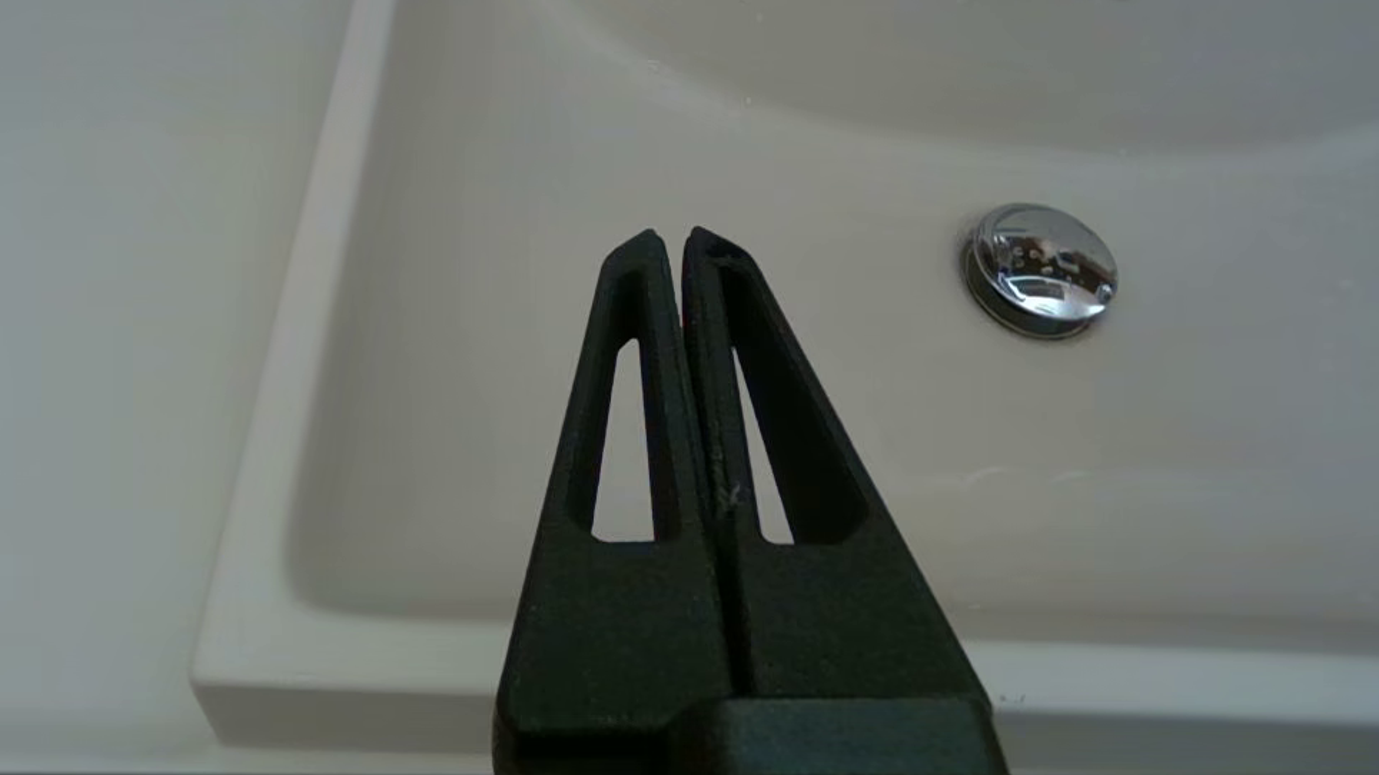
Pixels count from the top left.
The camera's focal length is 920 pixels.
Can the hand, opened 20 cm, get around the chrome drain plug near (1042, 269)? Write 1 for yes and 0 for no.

1

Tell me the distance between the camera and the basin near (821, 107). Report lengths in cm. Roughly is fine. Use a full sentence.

From the look of it, the basin near (821, 107) is 46 cm from the camera.

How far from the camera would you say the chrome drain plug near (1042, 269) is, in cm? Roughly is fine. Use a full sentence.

Relative to the camera, the chrome drain plug near (1042, 269) sits at a depth of 42 cm.

